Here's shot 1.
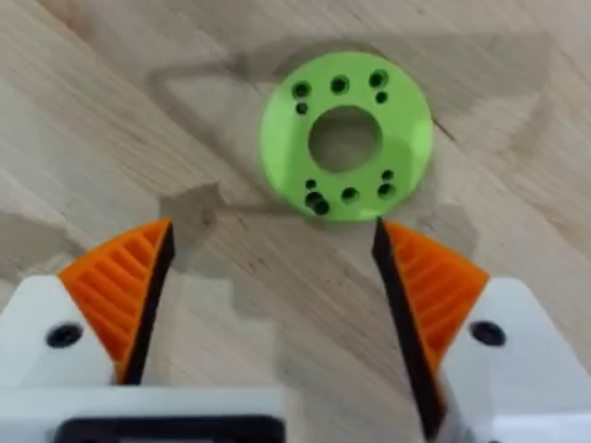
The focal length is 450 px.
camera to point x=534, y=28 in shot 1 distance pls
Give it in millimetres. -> 238 mm
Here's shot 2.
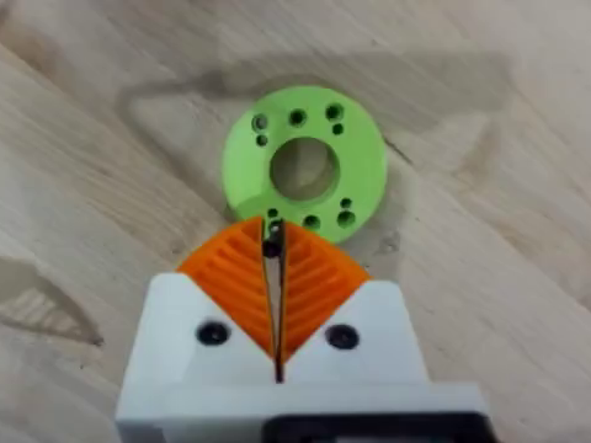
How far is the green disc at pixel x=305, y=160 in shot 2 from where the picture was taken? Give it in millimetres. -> 258 mm
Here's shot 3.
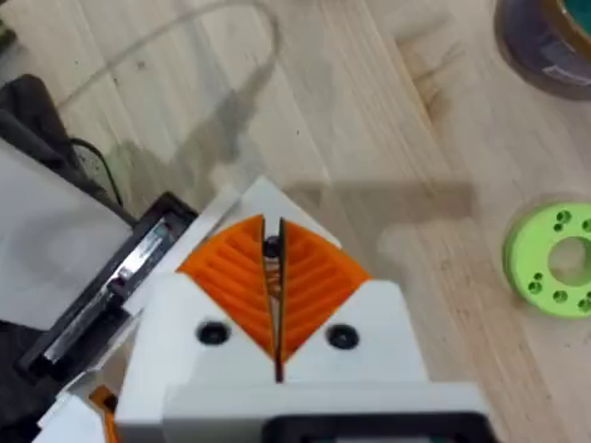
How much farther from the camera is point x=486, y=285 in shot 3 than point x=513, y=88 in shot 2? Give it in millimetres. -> 120 mm
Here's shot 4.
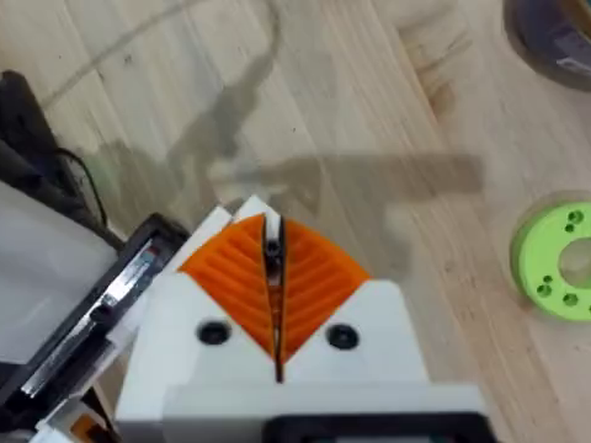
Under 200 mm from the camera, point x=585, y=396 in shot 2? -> no
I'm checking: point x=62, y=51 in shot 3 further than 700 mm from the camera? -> no
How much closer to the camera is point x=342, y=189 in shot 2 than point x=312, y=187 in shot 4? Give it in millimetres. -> 114 mm
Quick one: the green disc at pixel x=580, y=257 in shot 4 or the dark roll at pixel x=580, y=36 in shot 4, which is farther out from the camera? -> the green disc
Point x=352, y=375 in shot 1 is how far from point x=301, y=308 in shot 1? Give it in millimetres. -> 58 mm
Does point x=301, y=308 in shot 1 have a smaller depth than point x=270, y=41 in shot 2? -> no
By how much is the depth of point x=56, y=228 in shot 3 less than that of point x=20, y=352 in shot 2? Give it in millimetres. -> 109 mm
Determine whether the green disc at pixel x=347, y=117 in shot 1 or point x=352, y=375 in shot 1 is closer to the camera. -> the green disc at pixel x=347, y=117 in shot 1
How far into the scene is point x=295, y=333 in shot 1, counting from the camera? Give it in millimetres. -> 287 mm
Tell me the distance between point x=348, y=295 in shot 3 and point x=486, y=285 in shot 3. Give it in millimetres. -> 286 mm
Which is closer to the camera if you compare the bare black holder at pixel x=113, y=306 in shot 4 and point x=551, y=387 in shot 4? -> the bare black holder at pixel x=113, y=306 in shot 4
